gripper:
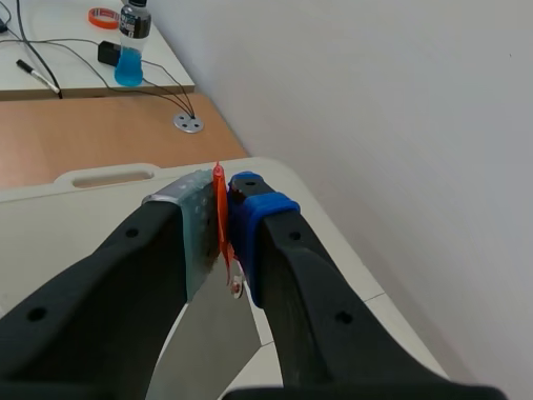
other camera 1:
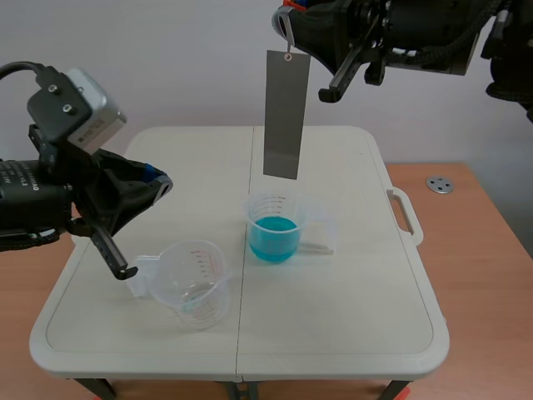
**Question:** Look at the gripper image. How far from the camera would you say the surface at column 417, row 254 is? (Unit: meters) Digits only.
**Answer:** 0.66

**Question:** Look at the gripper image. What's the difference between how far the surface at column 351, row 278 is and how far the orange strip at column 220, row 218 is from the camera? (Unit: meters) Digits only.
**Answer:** 0.41

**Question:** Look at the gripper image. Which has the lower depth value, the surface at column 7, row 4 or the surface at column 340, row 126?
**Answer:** surface at column 340, row 126

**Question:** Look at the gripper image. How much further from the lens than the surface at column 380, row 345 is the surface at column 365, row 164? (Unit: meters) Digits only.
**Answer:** 0.65

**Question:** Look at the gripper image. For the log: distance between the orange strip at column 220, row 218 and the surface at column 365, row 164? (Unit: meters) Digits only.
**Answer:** 0.62

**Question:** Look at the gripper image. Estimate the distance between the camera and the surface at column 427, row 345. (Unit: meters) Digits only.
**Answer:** 0.68

